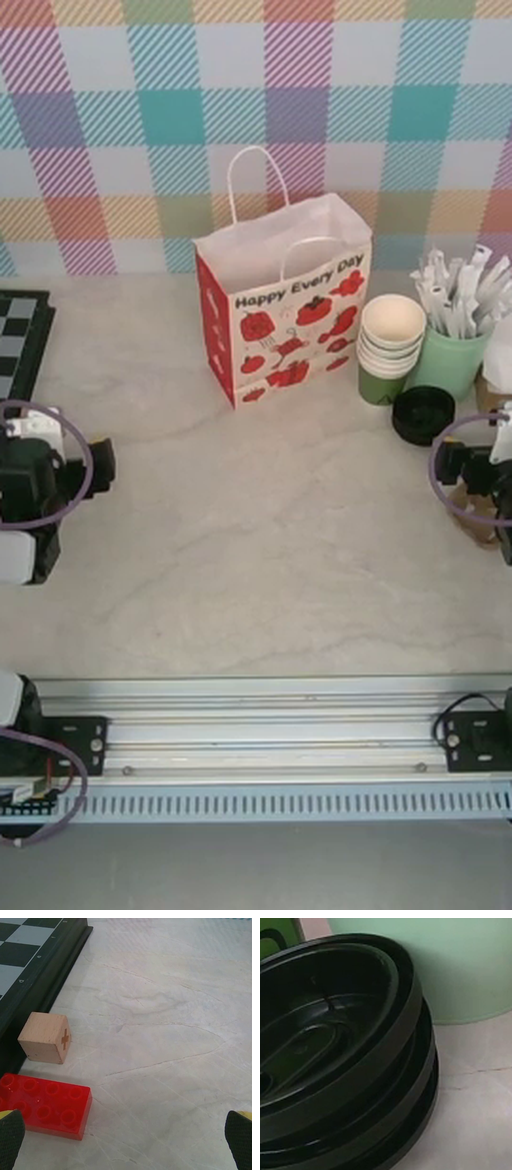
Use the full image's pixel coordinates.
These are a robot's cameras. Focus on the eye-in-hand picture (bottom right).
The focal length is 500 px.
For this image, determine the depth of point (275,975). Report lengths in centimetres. The camera is 19.2 centimetres from point (275,975).
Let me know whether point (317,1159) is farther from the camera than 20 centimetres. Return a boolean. False
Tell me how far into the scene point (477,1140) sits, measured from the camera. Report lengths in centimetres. Approximately 17.2 centimetres.
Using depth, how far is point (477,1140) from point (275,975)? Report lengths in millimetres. Around 97 millimetres, point to point.
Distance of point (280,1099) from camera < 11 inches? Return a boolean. True
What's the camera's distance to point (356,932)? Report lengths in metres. Maybe 0.189 metres.
